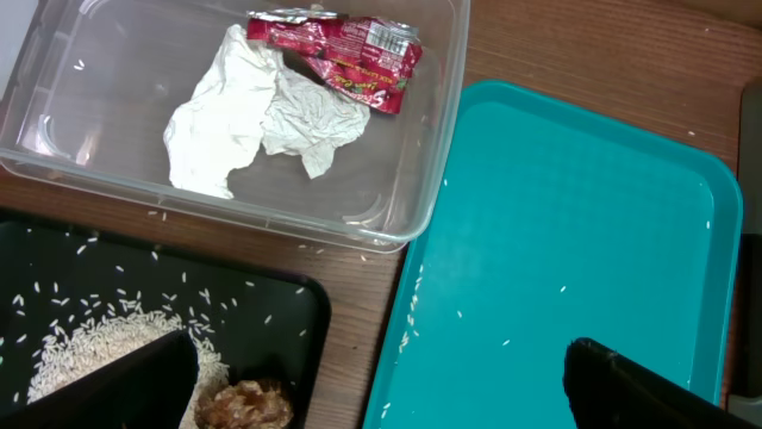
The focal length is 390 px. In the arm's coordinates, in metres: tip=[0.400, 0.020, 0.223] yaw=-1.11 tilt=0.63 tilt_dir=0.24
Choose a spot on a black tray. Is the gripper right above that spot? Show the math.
Black tray: at (274, 322)
Where the gripper would land: (335, 298)
Gap right in the picture: about -0.047 m
Gap up in the picture: about -0.019 m
Picture right, in the arm's axes = (cos(yaw), sin(yaw)) = (cos(-1.11), sin(-1.11)) = (0.445, -0.896)
Picture up, in the arm's axes = (-sin(yaw), cos(yaw)) = (0.896, 0.445)
Move = gap right * picture right + gap up * picture up = -0.047 * (0.445, -0.896) + (-0.019) * (0.896, 0.445) = (-0.038, 0.034) m
Target = tip + move = (0.400, 0.020) + (-0.038, 0.034) = (0.362, 0.054) m
Length of the move = sqrt((-0.038)^2 + 0.034^2) = 0.051 m
Lined up (within 0.02 m)? 0.051 >= 0.02, so no
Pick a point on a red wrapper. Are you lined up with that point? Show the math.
Red wrapper: at (344, 48)
Where the gripper would land: (335, 298)
Gap right in the picture: about -0.001 m
Gap up in the picture: about 0.198 m
Picture right, in the arm's axes = (cos(yaw), sin(yaw)) = (cos(-1.11), sin(-1.11)) = (0.445, -0.896)
Picture up, in the arm's axes = (-sin(yaw), cos(yaw)) = (0.896, 0.445)
Move = gap right * picture right + gap up * picture up = -0.001 * (0.445, -0.896) + 0.198 * (0.896, 0.445) = (0.177, 0.089) m
Target = tip + move = (0.400, 0.020) + (0.177, 0.089) = (0.577, 0.109) m
Length of the move = sqrt(0.177^2 + 0.089^2) = 0.198 m
Lined up (within 0.02 m)? 0.198 >= 0.02, so no
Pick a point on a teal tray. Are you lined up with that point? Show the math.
Teal tray: at (573, 238)
Where the gripper would land: (335, 298)
Gap right in the picture: about 0.214 m
Gap up in the picture: about 0.053 m
Picture right, in the arm's axes = (cos(yaw), sin(yaw)) = (cos(-1.11), sin(-1.11)) = (0.445, -0.896)
Picture up, in the arm's axes = (-sin(yaw), cos(yaw)) = (0.896, 0.445)
Move = gap right * picture right + gap up * picture up = 0.214 * (0.445, -0.896) + 0.053 * (0.896, 0.445) = (0.143, -0.168) m
Target = tip + move = (0.400, 0.020) + (0.143, -0.168) = (0.543, -0.148) m
Length of the move = sqrt(0.143^2 + (-0.168)^2) = 0.221 m
Lined up (within 0.02 m)? 0.221 >= 0.02, so no
